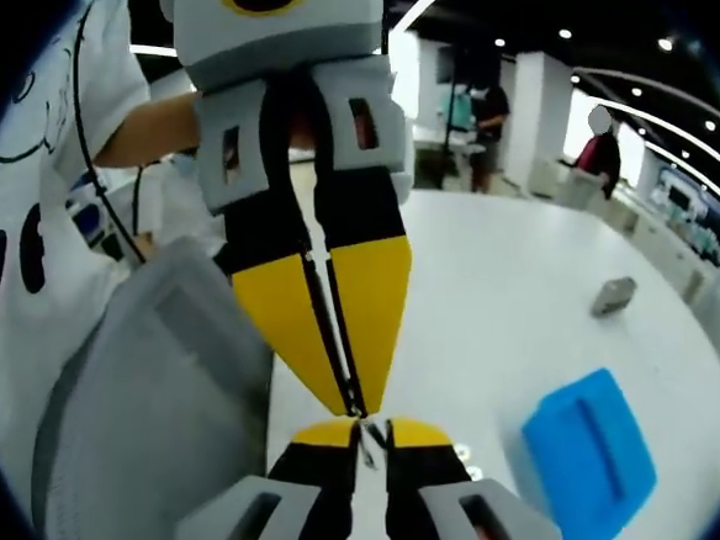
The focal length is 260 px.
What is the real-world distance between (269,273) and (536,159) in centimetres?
407.3

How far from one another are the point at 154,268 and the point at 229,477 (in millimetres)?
196

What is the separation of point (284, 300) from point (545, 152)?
166.08 inches

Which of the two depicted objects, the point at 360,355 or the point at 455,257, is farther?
the point at 455,257

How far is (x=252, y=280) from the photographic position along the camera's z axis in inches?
2.87

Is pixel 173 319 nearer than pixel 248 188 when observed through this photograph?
No

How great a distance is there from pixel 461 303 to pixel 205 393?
1.076ft

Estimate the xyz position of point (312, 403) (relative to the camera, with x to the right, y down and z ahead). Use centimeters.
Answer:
(-4.7, 12.9, 22.8)

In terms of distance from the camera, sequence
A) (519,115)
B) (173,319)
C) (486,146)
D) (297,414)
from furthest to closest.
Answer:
(519,115), (486,146), (297,414), (173,319)

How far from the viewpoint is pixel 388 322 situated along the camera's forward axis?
0.249 feet

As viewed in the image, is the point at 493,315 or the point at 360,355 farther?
the point at 493,315

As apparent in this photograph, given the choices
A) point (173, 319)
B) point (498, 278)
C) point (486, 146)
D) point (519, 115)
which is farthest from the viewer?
point (519, 115)

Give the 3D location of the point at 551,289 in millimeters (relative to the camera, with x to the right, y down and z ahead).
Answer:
(336, 27, 370)

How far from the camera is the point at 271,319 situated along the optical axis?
0.242 feet

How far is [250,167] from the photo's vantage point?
71 mm

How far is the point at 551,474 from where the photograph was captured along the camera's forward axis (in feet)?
0.42

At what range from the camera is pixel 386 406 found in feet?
0.74

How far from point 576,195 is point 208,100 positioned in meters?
1.96

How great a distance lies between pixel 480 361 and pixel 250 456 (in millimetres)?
266

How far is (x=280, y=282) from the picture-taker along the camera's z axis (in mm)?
73

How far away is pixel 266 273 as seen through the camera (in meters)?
0.07

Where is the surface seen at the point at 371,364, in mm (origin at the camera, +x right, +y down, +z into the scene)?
(3, 29, 77)

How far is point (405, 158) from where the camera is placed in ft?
0.24
